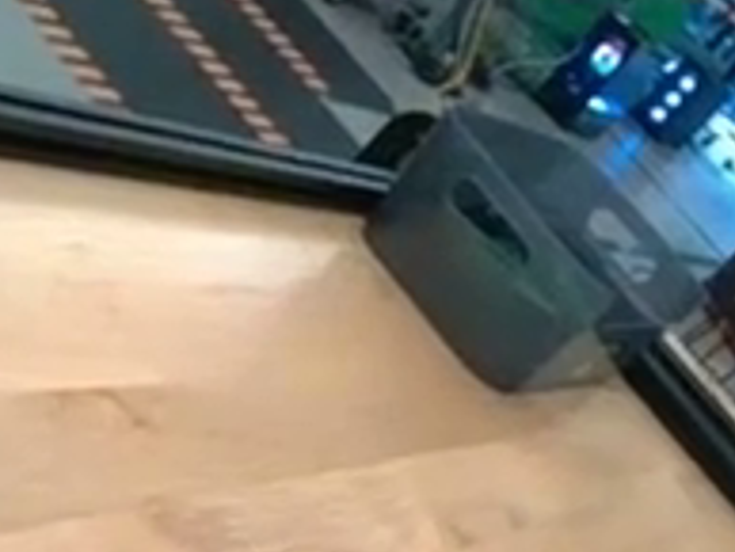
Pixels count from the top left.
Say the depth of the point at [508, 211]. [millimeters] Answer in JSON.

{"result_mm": 634}

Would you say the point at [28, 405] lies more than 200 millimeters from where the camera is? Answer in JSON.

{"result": true}

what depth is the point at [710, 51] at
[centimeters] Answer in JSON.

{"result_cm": 461.2}

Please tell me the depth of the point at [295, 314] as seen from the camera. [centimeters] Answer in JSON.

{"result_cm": 55.8}

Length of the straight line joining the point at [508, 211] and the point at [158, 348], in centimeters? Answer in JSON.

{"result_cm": 23.2}

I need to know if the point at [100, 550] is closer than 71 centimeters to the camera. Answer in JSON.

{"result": true}

